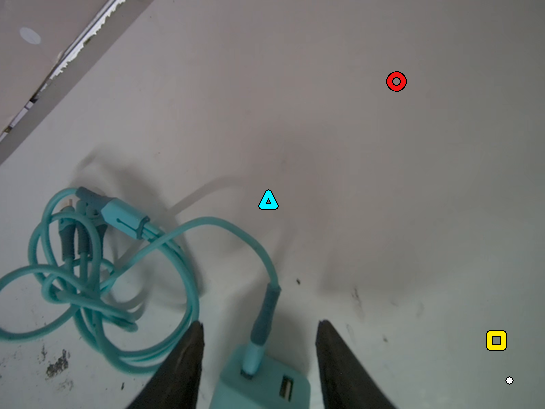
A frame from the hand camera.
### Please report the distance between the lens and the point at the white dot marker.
9.9 centimeters or so.

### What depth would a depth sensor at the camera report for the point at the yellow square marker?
About 9.9 centimeters.

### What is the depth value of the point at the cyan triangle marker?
Approximately 11.8 centimeters.

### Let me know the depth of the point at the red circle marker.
I'd say 10.4 centimeters.

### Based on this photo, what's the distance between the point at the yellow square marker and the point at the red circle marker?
Approximately 10.9 centimeters.

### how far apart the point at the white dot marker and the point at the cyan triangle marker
It comes to 12.2 centimeters.

